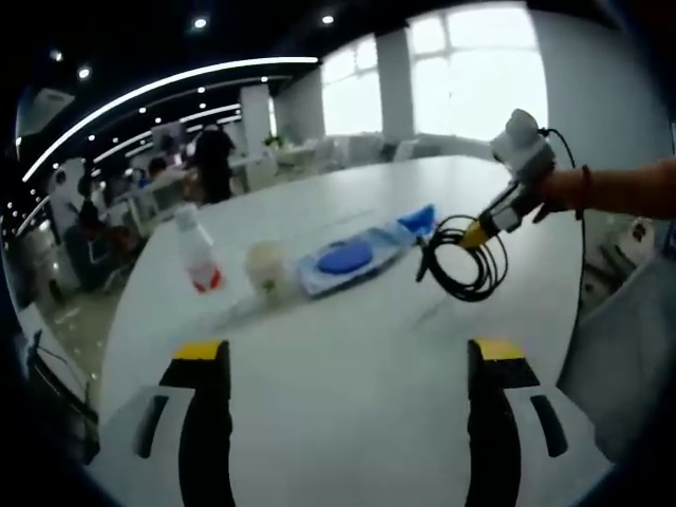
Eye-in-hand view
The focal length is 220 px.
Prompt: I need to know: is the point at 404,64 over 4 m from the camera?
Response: No

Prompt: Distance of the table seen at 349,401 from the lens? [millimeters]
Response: 188 mm

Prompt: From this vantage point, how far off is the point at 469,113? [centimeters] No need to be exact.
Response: 190 cm

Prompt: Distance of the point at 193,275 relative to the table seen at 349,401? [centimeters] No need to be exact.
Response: 24 cm

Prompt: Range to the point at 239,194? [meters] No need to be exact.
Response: 2.80 m

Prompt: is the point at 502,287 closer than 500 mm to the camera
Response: Yes

